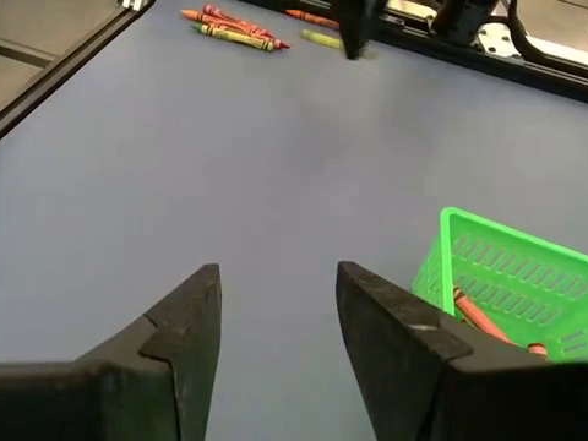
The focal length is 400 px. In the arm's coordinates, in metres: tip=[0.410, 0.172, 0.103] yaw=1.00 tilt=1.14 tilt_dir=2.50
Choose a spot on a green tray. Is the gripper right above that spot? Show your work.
Green tray: at (553, 294)
Spot straight below the gripper: (226, 417)
Gap right in the image ≈ 0.182 m
Gap up in the image ≈ 0.066 m
Image right, in the arm's axes = (cos(yaw), sin(yaw)) = (cos(1.00), sin(1.00)) = (0.540, 0.841)
Image up, in the arm's axes = (-sin(yaw), cos(yaw)) = (-0.841, 0.540)
Move = gap right * image right + gap up * image up = 0.182 * (0.540, 0.841) + 0.066 * (-0.841, 0.540) = (0.043, 0.189) m
New position = tip + move = (0.410, 0.172) + (0.043, 0.189) = (0.453, 0.361) m
Length of the move = sqrt(0.043^2 + 0.189^2) = 0.194 m
Lined up (within 0.02 m)? 0.194 >= 0.02, so no
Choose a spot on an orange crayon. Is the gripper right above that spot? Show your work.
Orange crayon: at (471, 311)
Spot straight below the gripper: (226, 417)
Gap right in the image ≈ 0.134 m
Gap up in the image ≈ 0.056 m
Image right, in the arm's axes = (cos(yaw), sin(yaw)) = (cos(1.00), sin(1.00)) = (0.540, 0.841)
Image up, in the arm's axes = (-sin(yaw), cos(yaw)) = (-0.841, 0.540)
Move = gap right * image right + gap up * image up = 0.134 * (0.540, 0.841) + 0.056 * (-0.841, 0.540) = (0.025, 0.143) m
New position = tip + move = (0.410, 0.172) + (0.025, 0.143) = (0.435, 0.315) m
Length of the move = sqrt(0.025^2 + 0.143^2) = 0.145 m
Lined up (within 0.02 m)? 0.145 >= 0.02, so no
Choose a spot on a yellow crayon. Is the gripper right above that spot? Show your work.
Yellow crayon: at (207, 30)
Spot straight below the gripper: (226, 417)
Gap right in the image ≈ -0.035 m
Gap up in the image ≈ 0.375 m
Image right, in the arm's axes = (cos(yaw), sin(yaw)) = (cos(1.00), sin(1.00)) = (0.540, 0.841)
Image up, in the arm's axes = (-sin(yaw), cos(yaw)) = (-0.841, 0.540)
Move = gap right * image right + gap up * image up = -0.035 * (0.540, 0.841) + 0.375 * (-0.841, 0.540) = (-0.334, 0.173) m
New position = tip + move = (0.410, 0.172) + (-0.334, 0.173) = (0.076, 0.345) m
Length of the move = sqrt((-0.334)^2 + 0.173^2) = 0.376 m
Lined up (within 0.02 m)? 0.376 >= 0.02, so no
